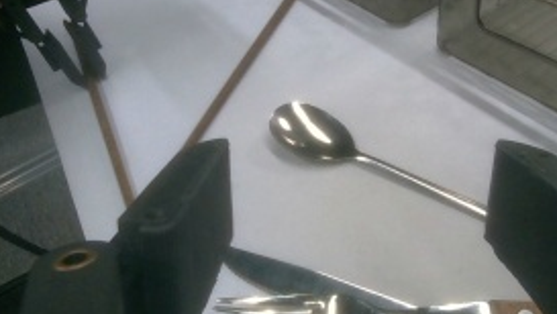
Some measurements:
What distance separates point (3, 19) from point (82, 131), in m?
approx. 0.084 m

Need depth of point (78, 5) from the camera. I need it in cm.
approx. 31.1 cm

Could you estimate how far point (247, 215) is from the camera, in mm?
approx. 228 mm

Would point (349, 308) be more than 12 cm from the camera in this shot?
yes

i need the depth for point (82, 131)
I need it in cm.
approx. 30.0 cm

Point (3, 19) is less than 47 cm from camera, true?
yes

